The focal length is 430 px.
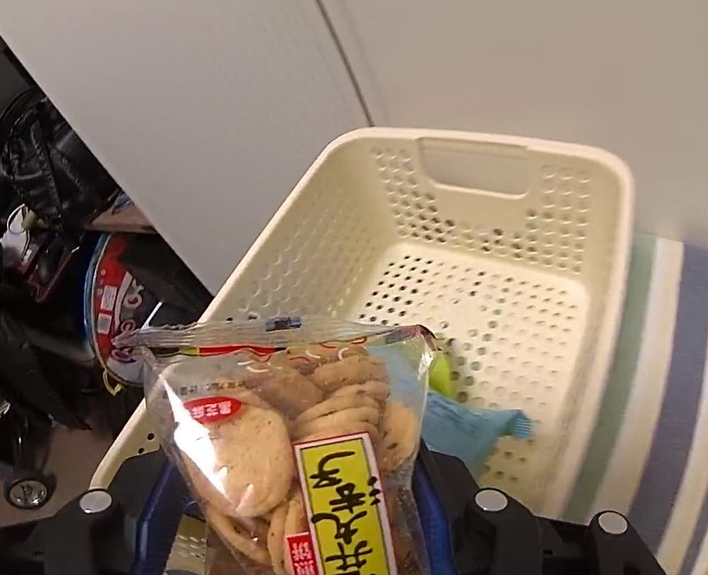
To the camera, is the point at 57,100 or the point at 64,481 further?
the point at 64,481

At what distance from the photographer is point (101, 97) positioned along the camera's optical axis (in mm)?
438

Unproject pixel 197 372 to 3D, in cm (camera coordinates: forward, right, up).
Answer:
(10.1, -3.9, -2.1)

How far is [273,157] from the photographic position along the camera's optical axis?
1.414 feet

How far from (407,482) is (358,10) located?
291 mm

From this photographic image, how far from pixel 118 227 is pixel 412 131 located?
28.06 inches

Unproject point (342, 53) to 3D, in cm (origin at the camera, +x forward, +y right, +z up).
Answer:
(29.6, -0.3, 17.8)

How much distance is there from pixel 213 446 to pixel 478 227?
261 millimetres

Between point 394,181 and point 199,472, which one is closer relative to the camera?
point 199,472

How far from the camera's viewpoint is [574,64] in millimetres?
226

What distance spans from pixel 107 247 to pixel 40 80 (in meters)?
0.532

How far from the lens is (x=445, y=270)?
325mm

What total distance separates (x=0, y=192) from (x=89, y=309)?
913mm

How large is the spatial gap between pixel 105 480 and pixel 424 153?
0.274 meters

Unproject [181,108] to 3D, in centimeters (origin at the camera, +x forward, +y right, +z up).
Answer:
(41.3, -18.0, 19.7)

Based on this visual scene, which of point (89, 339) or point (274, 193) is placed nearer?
point (274, 193)

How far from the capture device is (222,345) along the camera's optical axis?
0.111 meters

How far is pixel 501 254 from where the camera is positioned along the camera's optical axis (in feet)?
1.009

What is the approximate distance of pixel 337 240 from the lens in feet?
0.959

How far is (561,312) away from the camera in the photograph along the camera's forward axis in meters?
0.272

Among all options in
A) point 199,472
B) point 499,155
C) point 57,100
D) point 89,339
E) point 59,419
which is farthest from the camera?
point 59,419

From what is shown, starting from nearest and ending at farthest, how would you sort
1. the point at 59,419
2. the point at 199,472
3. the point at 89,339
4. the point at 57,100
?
the point at 199,472
the point at 57,100
the point at 89,339
the point at 59,419

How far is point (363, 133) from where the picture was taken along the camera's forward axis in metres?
0.287
